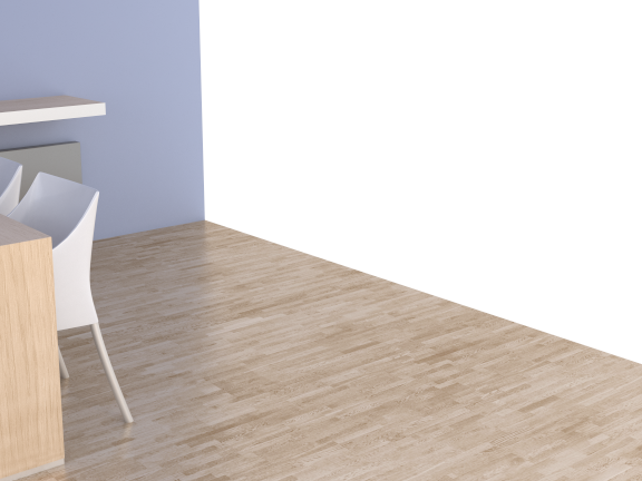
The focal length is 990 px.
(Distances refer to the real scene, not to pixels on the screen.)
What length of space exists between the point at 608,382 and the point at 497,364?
1.32 feet

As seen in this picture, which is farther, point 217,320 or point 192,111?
point 192,111

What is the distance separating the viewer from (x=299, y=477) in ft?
9.75

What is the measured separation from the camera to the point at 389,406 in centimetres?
345

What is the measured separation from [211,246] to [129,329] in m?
1.33

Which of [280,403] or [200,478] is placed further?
[280,403]

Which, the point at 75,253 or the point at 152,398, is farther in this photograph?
the point at 152,398

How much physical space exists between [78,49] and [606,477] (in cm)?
358

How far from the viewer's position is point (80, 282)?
123 inches

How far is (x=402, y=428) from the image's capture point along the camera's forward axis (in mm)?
3292

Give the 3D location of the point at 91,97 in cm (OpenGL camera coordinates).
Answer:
(-127, 79, -538)

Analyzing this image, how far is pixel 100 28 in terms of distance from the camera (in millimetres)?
5331

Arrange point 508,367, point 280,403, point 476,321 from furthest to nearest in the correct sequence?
point 476,321, point 508,367, point 280,403

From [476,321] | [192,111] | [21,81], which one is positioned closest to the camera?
[476,321]

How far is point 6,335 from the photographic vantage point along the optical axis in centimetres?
282

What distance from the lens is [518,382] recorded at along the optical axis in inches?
144

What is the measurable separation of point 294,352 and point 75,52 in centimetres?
232

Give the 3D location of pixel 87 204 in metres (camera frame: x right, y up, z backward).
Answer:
(-0.78, 0.12, -3.25)

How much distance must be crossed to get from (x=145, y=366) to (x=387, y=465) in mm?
1157

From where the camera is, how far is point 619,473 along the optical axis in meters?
3.01

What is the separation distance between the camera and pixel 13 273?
9.17ft

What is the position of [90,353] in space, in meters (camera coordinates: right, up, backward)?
(-0.91, -0.45, -3.91)

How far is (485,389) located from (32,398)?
1.59 metres
